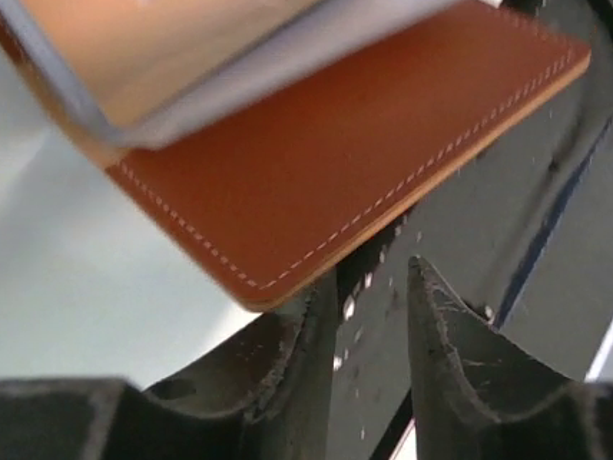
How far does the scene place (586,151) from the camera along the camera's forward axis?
24.6cm

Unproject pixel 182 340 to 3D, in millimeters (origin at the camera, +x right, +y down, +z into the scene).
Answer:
(-34, 31, 179)

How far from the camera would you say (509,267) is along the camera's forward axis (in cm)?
23.1

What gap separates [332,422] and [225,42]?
0.399ft

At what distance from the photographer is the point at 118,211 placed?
0.550 feet

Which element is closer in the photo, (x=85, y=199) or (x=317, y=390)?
(x=317, y=390)

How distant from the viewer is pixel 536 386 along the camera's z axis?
7.0 centimetres

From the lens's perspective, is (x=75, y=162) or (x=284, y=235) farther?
(x=75, y=162)

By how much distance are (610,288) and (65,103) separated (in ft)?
0.741

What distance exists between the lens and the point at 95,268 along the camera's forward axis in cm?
16.7

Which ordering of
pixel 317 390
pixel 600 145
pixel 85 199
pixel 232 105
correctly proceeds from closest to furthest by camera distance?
pixel 317 390 < pixel 232 105 < pixel 85 199 < pixel 600 145

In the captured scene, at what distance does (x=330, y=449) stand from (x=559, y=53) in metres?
0.139

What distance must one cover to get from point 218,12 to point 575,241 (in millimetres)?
172

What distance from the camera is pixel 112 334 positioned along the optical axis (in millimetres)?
170

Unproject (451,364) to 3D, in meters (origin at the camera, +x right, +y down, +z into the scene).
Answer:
(0.019, 0.018, 0.080)

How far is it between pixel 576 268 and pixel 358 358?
107mm

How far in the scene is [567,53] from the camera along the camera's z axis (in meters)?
0.140

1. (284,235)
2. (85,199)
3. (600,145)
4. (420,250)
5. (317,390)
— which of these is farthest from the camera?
(600,145)

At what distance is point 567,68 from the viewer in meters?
0.137

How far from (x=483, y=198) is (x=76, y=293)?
139 millimetres

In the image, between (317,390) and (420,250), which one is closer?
(317,390)

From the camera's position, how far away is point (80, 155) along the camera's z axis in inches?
6.38

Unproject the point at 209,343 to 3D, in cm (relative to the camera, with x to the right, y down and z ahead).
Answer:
(-2.7, 3.2, 18.3)
